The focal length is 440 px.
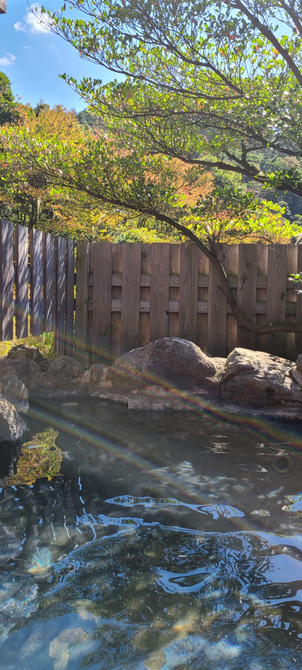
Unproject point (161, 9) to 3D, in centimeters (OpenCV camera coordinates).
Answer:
(11, -331, 450)

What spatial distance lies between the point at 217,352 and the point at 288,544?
3.66 m

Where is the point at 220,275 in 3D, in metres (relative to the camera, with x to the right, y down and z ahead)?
(0.89, -0.76, 5.72)

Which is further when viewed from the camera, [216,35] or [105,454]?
[216,35]

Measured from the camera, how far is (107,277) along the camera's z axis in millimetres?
6055

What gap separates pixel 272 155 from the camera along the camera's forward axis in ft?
20.7

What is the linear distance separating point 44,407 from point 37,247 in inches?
72.9

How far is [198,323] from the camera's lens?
5.91m

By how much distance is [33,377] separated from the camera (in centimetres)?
532

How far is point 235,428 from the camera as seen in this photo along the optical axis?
4281mm

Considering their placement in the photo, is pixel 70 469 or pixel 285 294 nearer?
pixel 70 469

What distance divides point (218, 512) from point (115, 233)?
8.56 m

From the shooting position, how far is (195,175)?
709 centimetres

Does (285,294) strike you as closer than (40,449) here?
No

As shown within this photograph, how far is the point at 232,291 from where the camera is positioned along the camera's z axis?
5.85 meters

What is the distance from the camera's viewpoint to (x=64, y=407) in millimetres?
4738

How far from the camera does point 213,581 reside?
207 cm

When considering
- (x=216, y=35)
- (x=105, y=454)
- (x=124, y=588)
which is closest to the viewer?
(x=124, y=588)

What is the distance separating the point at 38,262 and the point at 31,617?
13.2ft

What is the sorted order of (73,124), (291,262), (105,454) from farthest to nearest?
(73,124) → (291,262) → (105,454)

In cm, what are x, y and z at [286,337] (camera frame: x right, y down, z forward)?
(175, 3, 577)

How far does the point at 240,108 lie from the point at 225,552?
4523 millimetres

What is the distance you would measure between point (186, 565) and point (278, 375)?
3033mm
